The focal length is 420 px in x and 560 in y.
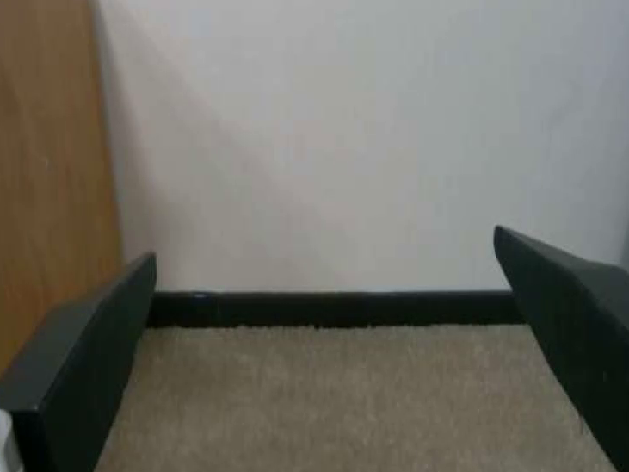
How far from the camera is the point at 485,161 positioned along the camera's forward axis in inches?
26.57

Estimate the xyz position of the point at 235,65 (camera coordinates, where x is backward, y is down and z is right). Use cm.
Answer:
(-58.9, -18.4, -11.5)

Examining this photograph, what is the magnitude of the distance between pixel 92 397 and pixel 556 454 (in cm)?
68.6

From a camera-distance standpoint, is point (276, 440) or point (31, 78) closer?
point (31, 78)

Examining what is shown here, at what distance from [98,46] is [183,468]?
0.447 metres

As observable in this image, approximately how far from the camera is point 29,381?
0.078 m

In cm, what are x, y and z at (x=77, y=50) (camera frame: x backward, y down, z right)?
(-51.0, -17.7, -30.4)

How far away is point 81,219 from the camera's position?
53.2 cm

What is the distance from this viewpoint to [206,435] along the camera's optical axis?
586 mm

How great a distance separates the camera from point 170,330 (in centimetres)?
72.6

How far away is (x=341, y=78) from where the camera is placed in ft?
1.998

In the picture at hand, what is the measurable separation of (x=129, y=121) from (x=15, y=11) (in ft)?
0.714

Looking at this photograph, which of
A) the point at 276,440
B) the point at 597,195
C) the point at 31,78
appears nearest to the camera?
the point at 31,78

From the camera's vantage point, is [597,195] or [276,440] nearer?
[276,440]

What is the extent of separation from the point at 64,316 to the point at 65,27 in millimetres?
504

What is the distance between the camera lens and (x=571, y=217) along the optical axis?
0.725 meters

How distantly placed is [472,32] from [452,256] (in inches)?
10.91

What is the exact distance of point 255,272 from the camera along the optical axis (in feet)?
2.338

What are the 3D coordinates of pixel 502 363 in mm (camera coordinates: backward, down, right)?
(-735, 162, 316)

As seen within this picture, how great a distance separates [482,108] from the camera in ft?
2.112

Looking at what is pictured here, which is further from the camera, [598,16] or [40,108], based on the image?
[598,16]

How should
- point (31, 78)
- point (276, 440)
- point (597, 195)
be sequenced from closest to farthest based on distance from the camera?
point (31, 78) < point (276, 440) < point (597, 195)

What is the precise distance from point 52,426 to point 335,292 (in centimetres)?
67.0
